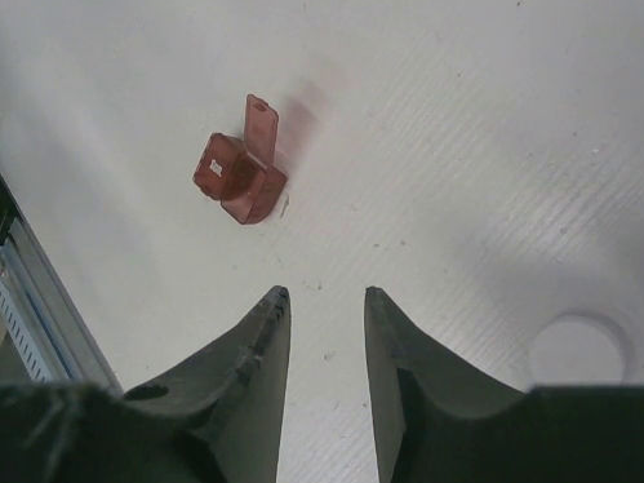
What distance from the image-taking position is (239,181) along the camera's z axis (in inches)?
12.62

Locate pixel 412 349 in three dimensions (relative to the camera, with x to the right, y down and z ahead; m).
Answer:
(0.017, 0.021, 0.096)

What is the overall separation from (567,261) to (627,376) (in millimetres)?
56

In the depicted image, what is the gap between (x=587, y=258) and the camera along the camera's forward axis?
22.5 cm

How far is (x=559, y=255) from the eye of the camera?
9.13 inches

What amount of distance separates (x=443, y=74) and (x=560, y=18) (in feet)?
0.196

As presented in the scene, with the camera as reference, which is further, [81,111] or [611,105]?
[81,111]

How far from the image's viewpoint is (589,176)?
22.4cm

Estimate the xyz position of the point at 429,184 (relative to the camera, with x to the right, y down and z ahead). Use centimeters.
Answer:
(5.8, -3.1, 26.9)

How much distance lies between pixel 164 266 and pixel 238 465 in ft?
1.141

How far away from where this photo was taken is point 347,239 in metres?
0.299

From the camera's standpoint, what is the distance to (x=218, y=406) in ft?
0.211

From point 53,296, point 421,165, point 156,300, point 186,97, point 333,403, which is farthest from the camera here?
point 53,296

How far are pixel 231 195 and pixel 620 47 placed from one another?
0.707ft

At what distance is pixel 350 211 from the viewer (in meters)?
0.298

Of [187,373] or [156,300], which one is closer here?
[187,373]

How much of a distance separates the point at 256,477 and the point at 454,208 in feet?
0.665

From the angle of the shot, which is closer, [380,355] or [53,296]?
[380,355]

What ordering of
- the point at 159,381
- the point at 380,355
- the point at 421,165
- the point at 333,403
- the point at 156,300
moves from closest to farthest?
1. the point at 159,381
2. the point at 380,355
3. the point at 421,165
4. the point at 333,403
5. the point at 156,300

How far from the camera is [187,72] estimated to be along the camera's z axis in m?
0.376

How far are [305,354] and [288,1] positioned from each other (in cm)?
22.5

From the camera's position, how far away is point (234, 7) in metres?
0.346

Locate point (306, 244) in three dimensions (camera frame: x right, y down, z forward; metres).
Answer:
(-0.010, 0.002, 0.317)
